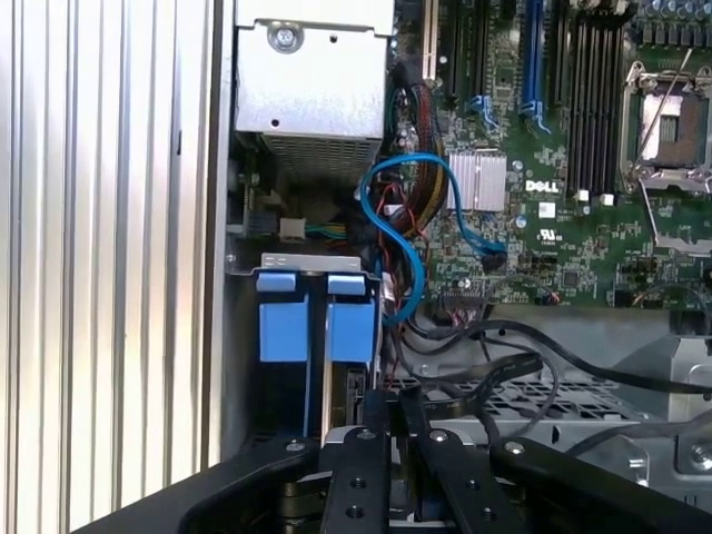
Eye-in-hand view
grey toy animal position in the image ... No grey toy animal in view
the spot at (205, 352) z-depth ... 34.0 cm
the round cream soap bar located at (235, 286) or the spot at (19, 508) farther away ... Not visible
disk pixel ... (353, 327)
